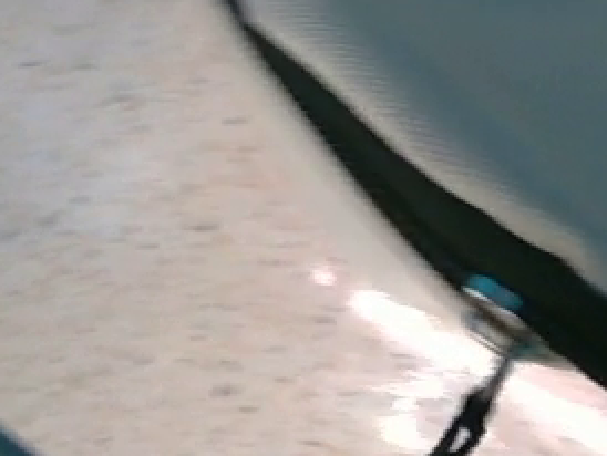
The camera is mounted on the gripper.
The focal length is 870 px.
The picture puts the surface at column 269, row 266 at a depth of 11 in.
The range from the camera to the surface at column 111, row 308 is 12 in.
The distance from the camera to the surface at column 173, row 286 is 11 in.
In camera coordinates, the surface at column 142, row 5 has a depth of 11 in.
The 3D distance between the surface at column 293, row 386 and the surface at column 173, row 286 comes to 2 in.
